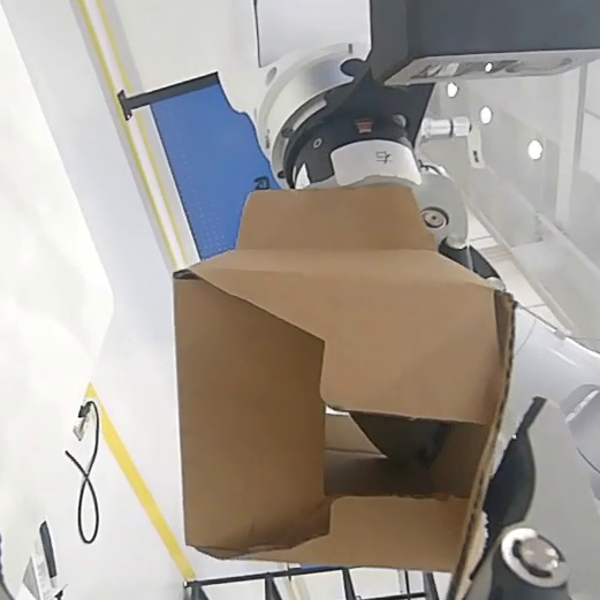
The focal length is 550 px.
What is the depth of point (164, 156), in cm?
309.2
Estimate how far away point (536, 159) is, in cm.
574.3
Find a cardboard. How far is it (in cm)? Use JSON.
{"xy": [341, 364], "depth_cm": 11.9}
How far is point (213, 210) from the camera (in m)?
3.258
